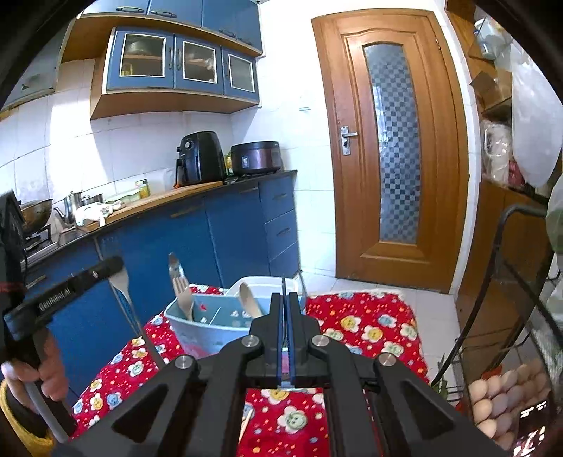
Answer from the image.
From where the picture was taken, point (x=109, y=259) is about 166 millimeters away.
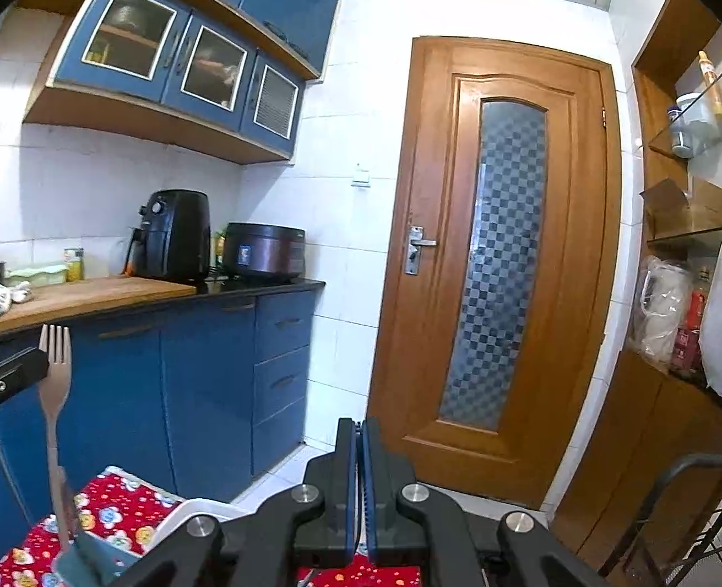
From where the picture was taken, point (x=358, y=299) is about 1373 millimeters away.
